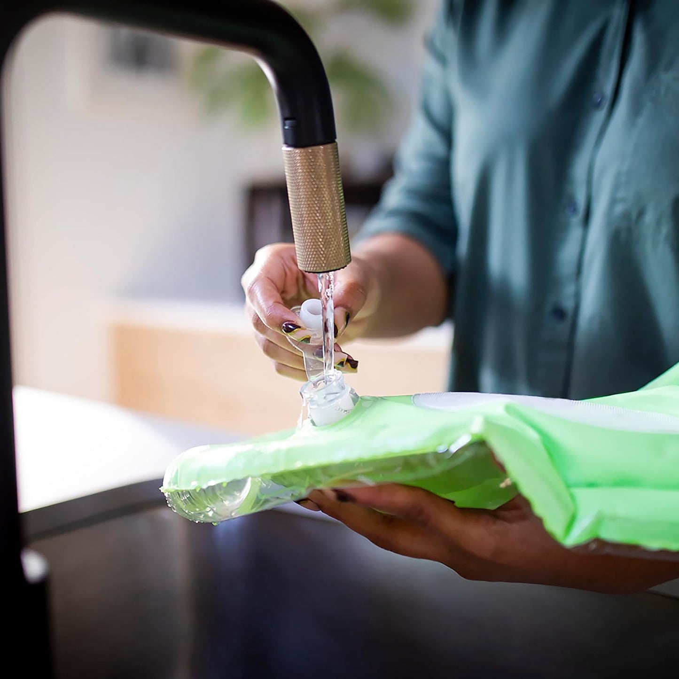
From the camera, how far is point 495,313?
2.28 feet

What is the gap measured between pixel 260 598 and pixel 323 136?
0.35 metres

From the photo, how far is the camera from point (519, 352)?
677 mm

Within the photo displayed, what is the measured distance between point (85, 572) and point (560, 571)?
33 centimetres

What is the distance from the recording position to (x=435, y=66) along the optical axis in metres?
0.75

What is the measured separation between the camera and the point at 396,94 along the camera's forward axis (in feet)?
7.03

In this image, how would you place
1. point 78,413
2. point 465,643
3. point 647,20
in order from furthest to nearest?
1. point 78,413
2. point 647,20
3. point 465,643

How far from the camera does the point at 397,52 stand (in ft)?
7.01

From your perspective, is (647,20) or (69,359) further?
(69,359)

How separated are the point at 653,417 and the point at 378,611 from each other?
0.24 metres

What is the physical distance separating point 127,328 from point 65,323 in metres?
0.16

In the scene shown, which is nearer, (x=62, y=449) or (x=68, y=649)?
(x=68, y=649)

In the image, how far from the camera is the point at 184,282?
2.29 metres

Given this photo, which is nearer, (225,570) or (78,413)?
(225,570)

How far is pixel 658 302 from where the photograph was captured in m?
0.58

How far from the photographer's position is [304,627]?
0.49 m

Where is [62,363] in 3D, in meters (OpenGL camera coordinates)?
(-0.72, -0.06, -1.95)

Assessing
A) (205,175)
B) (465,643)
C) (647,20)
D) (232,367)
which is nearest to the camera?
(465,643)

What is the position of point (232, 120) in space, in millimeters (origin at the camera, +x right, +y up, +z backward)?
(-322, 657, -2258)

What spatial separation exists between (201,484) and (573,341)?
1.38ft

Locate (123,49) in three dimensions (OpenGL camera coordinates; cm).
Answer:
(-56, 75, -193)

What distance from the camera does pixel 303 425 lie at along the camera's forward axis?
35cm

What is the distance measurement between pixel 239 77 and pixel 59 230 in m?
0.65
